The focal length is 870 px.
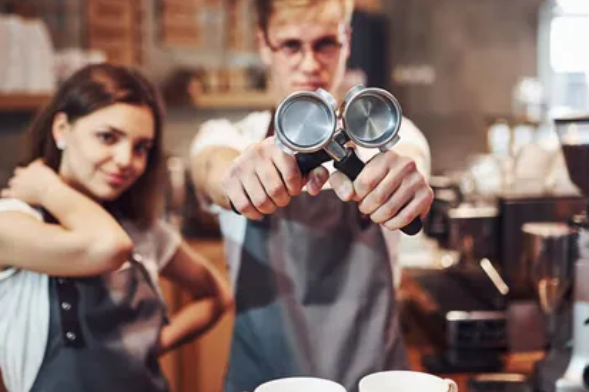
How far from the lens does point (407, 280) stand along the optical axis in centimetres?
308

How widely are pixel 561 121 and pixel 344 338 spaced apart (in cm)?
66

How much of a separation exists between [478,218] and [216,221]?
5.86 feet

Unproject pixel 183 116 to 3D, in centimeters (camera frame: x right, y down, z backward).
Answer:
(-70, -51, -547)

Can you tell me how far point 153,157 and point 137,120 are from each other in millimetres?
145

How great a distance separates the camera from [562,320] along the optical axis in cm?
193

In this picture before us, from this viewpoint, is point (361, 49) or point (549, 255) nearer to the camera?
point (549, 255)

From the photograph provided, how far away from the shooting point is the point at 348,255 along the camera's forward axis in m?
1.86

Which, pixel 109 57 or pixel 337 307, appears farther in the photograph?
pixel 109 57

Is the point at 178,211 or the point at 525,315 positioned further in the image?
the point at 178,211

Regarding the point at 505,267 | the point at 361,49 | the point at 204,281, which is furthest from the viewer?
the point at 361,49

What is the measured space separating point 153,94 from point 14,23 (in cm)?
146

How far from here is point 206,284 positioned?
2.14 meters

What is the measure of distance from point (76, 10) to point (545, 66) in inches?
240

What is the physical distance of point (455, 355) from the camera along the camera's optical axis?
91.1 inches

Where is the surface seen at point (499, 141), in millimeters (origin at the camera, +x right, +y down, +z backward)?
(1069, -282, -4498)

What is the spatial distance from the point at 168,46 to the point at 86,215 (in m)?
3.46

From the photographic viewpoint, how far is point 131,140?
187 centimetres

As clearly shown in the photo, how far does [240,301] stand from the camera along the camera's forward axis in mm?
1885

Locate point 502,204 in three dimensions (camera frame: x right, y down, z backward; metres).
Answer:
(0.61, 0.02, -2.55)

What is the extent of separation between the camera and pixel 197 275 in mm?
2113

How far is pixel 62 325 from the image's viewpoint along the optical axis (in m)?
1.78

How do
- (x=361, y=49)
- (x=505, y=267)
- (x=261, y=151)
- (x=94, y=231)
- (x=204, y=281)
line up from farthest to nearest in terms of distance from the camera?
(x=361, y=49), (x=505, y=267), (x=204, y=281), (x=94, y=231), (x=261, y=151)
